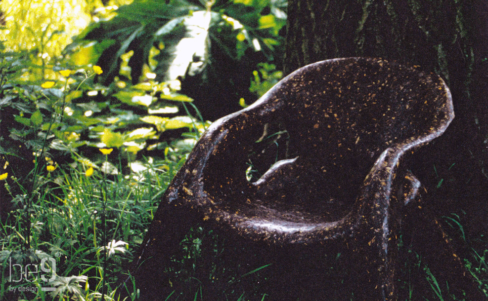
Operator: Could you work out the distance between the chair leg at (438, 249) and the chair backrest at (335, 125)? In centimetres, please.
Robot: 31.6 cm
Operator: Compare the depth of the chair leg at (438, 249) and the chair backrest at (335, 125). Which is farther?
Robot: the chair backrest
